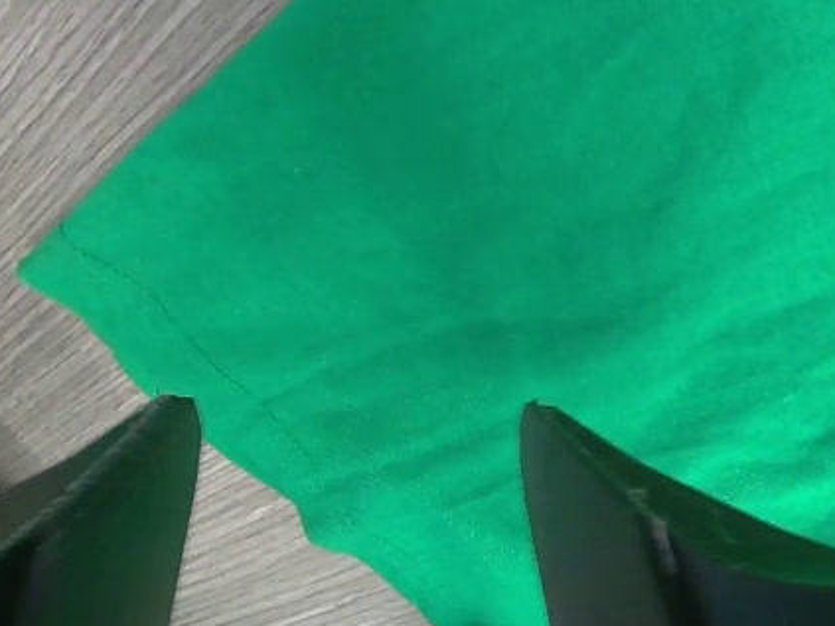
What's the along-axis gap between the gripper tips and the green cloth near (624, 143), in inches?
1.4 in in the pointing direction.
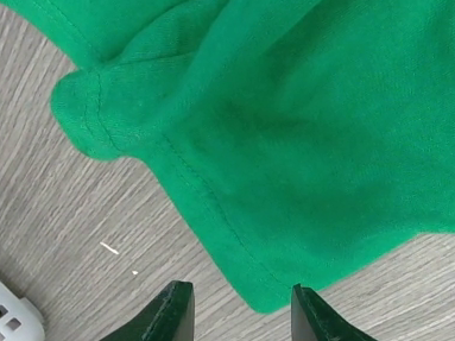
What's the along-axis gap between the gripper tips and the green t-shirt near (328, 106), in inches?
1.8 in in the pointing direction.
